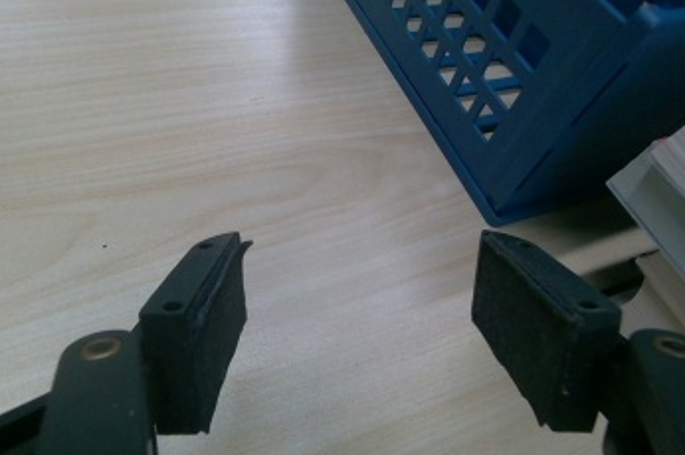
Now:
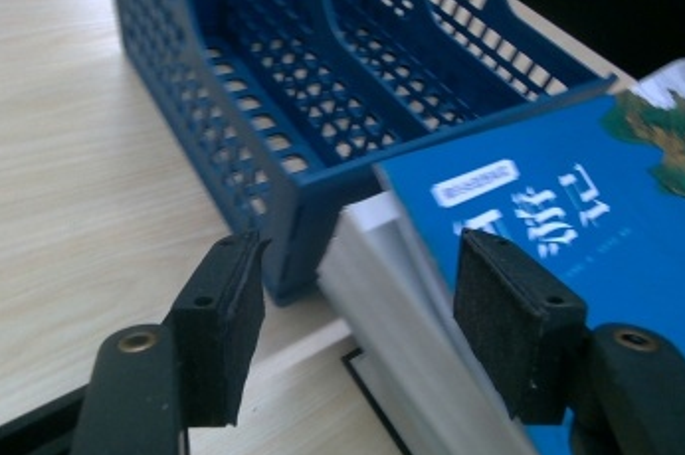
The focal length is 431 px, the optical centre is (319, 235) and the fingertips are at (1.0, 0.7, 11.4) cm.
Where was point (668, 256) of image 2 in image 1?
out of view
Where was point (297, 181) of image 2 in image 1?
[645, 19]
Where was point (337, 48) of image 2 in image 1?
out of view
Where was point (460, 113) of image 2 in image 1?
out of view
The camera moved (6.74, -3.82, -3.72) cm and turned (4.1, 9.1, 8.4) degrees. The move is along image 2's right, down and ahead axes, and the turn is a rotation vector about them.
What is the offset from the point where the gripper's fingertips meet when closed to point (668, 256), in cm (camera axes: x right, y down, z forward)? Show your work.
In image 1: out of view, so can't triangulate
Depth by eye ~ 17.4 cm
Right of the camera = (x - centre x) * depth / focal length = (668 - 319) * 17.4 / 431 = 14.1 cm
Down from the camera = (y - centre y) * depth / focal length = (256 - 235) * 17.4 / 431 = 0.8 cm
Offset = (right, down, depth) - fingertips = (14.1, 0.8, 17.4) - (1.0, 0.7, 11.4) = (13.1, 0.1, 6.0) cm
If I closed now, would that point be between the fingertips? no
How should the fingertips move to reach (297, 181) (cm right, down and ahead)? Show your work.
In image 1: (645, 19)
Lens distortion: small
Corrected for the turn = (645, 19) rotated by (-4.1, -9.1, -8.4) degrees = (513, 39)
Shift in x = 513 - 297 = 216 px
Pixels from centre = 513 - 319 = 194 px
Depth = (focal length * move right - pixels from centre * move ahead) / shift = (431 * 6.74 - 194 * (-3.72)) / 216 = (2904.94 - (-721.68)) / 216 = 3626.62 / 216 = 16.8 cm
Right of the camera = (x - centre x) * depth / focal length = (297 - 319) * 16.8 / 431 = -0.9 cm
Down from the camera = (y - centre y) * depth / focal length = (181 - 235) * 16.8 / 431 = -2.1 cm
Offset = (right, down, depth) - fingertips = (-0.9, -2.1, 16.8) - (1.0, 0.7, 11.4) = (-1.9, -2.8, 5.4) cm
If I closed now, would that point be between the fingertips? no
